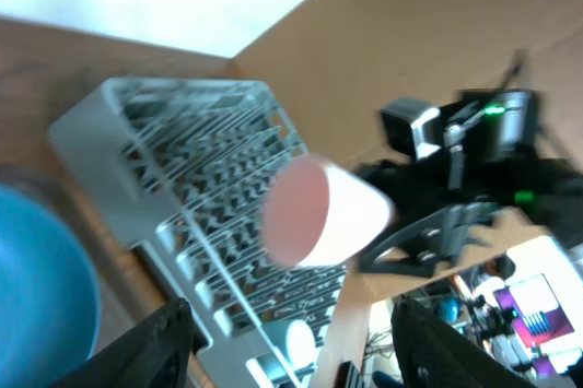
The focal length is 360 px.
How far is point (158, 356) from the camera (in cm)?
7.1
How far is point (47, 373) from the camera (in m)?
0.281
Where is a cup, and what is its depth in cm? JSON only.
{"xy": [326, 212], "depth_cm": 21.8}
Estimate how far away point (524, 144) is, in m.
0.318
